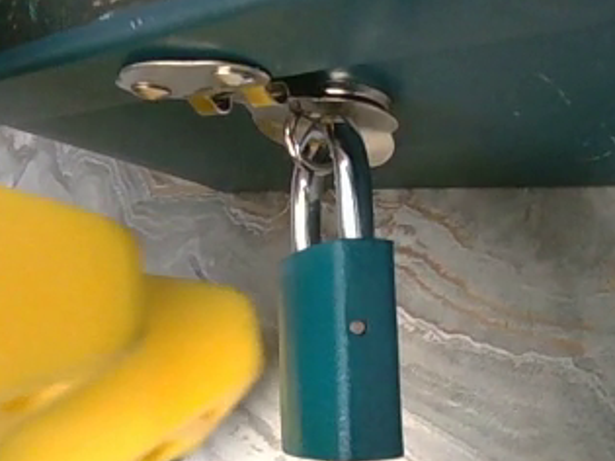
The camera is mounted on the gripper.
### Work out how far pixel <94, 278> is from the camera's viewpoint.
8.3 centimeters

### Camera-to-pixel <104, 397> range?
13.0 centimeters

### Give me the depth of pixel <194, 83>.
8.7 centimeters

